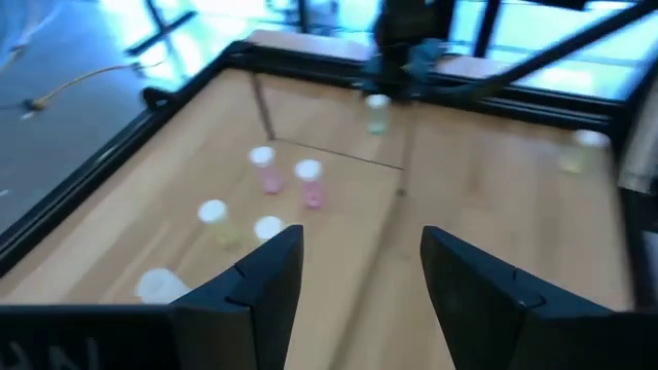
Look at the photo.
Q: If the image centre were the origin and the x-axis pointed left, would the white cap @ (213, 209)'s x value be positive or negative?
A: positive
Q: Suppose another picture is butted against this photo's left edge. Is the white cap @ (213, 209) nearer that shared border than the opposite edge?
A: yes
